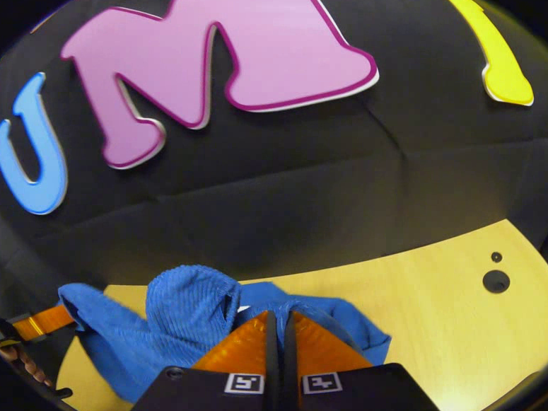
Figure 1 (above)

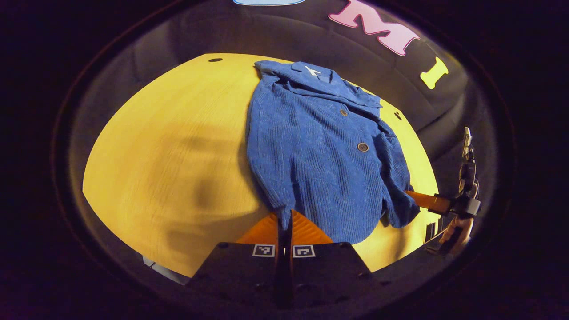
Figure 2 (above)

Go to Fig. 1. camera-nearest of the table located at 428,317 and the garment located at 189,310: the garment
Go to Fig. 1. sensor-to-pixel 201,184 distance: 29.7 cm
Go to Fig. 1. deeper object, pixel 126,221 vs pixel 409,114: pixel 126,221
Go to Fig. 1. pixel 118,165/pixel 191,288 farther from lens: pixel 118,165
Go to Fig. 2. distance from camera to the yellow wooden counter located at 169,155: 15.9 cm
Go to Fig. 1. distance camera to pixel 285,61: 19.8 cm
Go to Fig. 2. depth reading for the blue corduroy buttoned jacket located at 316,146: 21.9 cm
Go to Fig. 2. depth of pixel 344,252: 6.5 cm
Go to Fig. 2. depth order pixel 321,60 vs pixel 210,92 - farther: pixel 321,60
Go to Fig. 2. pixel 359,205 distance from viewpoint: 17.2 cm
